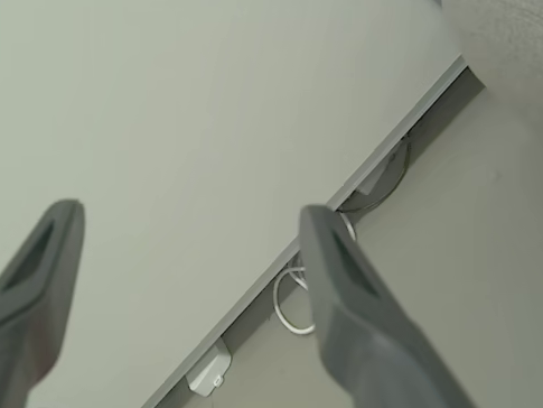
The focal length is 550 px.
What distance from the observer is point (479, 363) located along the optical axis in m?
0.623

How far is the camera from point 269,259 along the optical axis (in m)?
0.882

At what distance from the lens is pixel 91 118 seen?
70.1cm

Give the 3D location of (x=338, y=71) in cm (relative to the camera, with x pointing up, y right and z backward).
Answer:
(17.8, 8.8, -74.7)

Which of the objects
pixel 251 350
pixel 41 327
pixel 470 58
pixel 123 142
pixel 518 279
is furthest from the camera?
pixel 251 350

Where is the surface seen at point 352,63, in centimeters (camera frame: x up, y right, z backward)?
(18.8, 10.5, -74.6)

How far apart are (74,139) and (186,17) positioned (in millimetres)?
221

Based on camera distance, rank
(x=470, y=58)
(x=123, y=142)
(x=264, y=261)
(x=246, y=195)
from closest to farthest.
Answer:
(x=470, y=58)
(x=123, y=142)
(x=246, y=195)
(x=264, y=261)

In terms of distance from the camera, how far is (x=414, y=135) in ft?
2.937

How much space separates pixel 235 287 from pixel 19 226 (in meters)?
0.353

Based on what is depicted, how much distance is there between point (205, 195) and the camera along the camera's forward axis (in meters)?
0.797

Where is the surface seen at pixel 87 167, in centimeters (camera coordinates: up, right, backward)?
(5.1, -25.6, -73.4)

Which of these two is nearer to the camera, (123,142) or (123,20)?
(123,20)

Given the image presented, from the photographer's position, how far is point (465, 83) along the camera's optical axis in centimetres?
86.3

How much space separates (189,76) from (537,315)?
1.586ft

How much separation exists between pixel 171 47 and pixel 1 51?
0.212 meters

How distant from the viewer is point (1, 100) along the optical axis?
662 millimetres

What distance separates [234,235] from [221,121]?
19.0 centimetres

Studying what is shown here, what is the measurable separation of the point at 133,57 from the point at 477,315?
513mm

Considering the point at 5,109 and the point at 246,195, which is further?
the point at 246,195

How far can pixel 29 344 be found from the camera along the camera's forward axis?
0.075 m

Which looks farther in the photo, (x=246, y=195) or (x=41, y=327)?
(x=246, y=195)

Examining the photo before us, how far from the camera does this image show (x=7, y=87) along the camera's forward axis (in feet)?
2.155
